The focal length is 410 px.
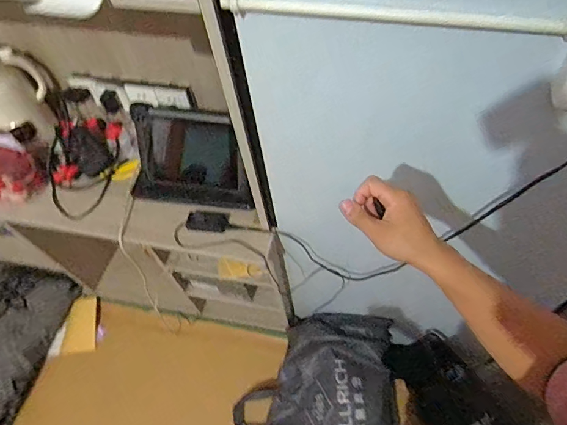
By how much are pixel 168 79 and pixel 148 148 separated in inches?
7.83

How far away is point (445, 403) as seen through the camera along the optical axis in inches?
54.03

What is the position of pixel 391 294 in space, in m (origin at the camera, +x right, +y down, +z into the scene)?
(0.376, 0.284, 1.386)

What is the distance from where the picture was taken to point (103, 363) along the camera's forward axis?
5.560ft

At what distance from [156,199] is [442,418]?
3.894 ft

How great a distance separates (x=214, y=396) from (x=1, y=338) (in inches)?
32.61

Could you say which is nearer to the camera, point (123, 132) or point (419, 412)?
point (123, 132)

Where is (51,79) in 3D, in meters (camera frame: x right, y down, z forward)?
(-0.658, -0.378, 1.203)

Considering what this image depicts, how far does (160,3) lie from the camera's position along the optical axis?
56.5cm

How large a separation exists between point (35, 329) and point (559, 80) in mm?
1847

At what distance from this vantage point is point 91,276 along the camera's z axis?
173.0cm

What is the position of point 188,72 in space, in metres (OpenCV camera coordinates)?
(-0.241, -0.359, 1.059)

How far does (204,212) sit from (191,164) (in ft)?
0.415

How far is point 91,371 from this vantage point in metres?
1.679

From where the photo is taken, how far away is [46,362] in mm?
1641

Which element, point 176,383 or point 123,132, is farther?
point 176,383

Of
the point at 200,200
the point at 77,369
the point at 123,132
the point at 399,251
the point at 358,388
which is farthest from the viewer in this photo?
the point at 77,369

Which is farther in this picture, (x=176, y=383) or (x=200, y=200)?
(x=176, y=383)

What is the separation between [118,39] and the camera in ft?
3.450

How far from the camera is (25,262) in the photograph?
1556mm

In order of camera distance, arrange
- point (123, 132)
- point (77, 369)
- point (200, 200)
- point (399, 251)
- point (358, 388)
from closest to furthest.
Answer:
point (399, 251) < point (200, 200) < point (123, 132) < point (358, 388) < point (77, 369)

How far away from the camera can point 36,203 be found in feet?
3.746

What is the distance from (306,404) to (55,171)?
107.3 cm
